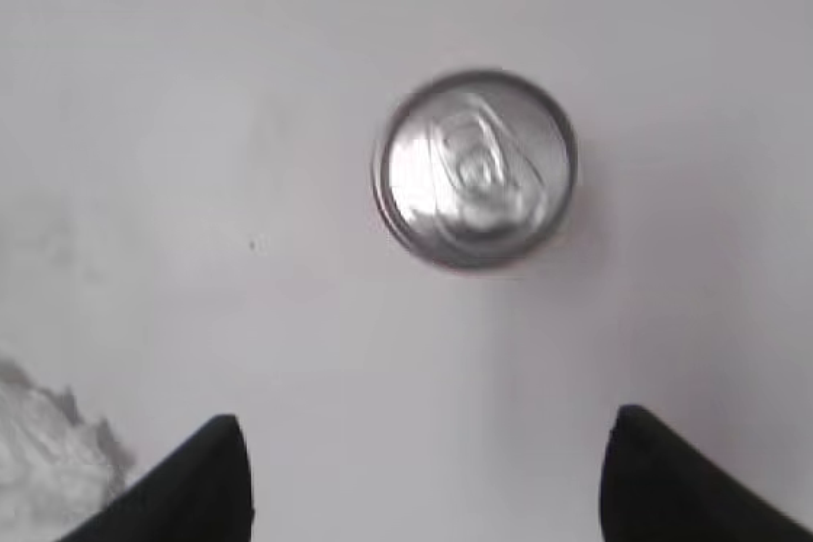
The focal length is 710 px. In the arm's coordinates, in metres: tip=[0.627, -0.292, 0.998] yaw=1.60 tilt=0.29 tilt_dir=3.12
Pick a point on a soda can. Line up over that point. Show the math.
Soda can: at (475, 166)
Where the gripper would land: (413, 316)
Offset right in the image ≈ 0.015 m
Offset up in the image ≈ 0.057 m
Image right, in the arm's axes = (cos(yaw), sin(yaw)) = (cos(1.60), sin(1.60)) = (-0.029, 1.000)
Image up, in the arm's axes = (-sin(yaw), cos(yaw)) = (-1.000, -0.029)
Move = offset right × image right + offset up × image up = 0.015 × (-0.029, 1.000) + 0.057 × (-1.000, -0.029) = (-0.057, 0.013) m
Goal = tip + move = (0.627, -0.292) + (-0.057, 0.013) = (0.570, -0.279) m
Length of the move = √((-0.057)² + 0.013²) = 0.058 m
Lined up before the move (within 0.02 m)? 0.058 ≥ 0.02, so no
